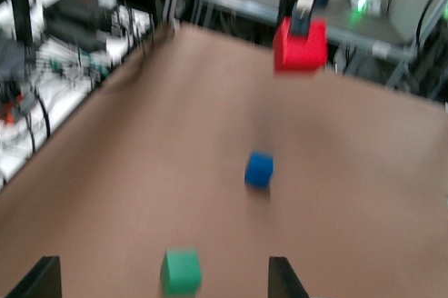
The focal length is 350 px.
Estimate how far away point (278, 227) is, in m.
0.69
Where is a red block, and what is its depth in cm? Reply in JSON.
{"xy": [300, 45], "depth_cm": 34.5}
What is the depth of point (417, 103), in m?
1.36
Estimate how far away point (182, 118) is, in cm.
90.9
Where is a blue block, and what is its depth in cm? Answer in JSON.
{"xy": [259, 169], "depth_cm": 74.3}
